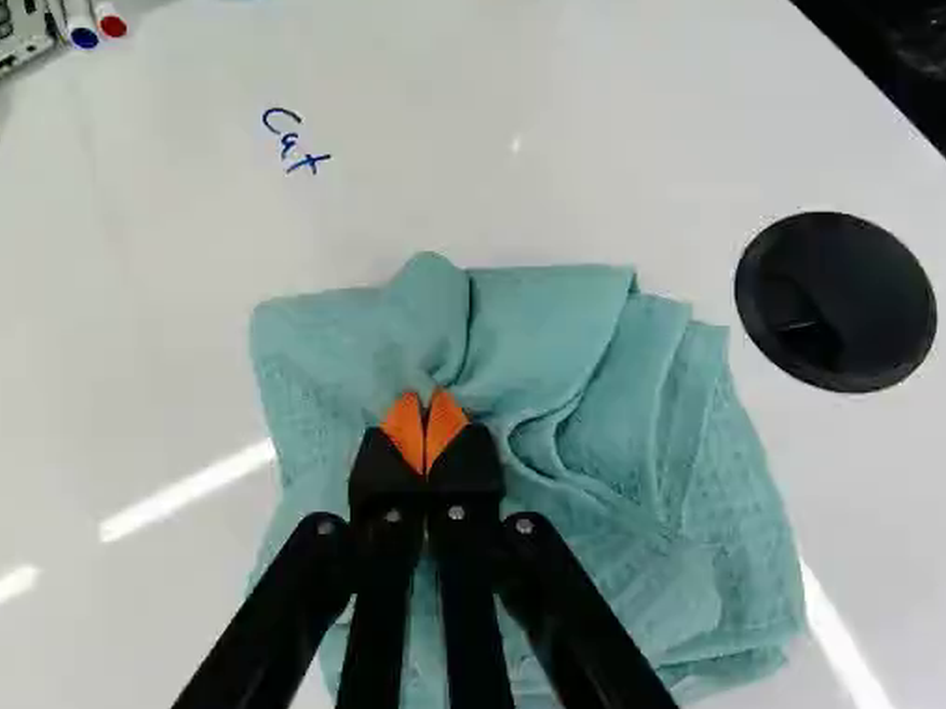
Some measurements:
Measured from the camera, the towel is eight inches away.
The round black disc appears at a camera distance of eight inches.
The round black disc measures three inches across.
